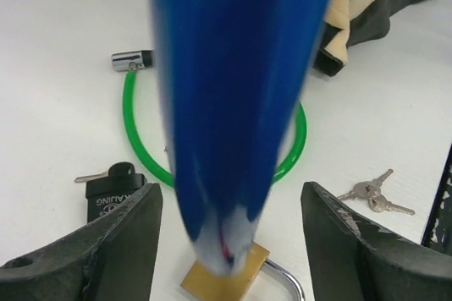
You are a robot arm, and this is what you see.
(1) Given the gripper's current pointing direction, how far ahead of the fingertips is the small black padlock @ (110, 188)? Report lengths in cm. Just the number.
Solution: 10.6
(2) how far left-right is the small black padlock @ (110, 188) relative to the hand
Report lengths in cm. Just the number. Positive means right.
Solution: -11.6
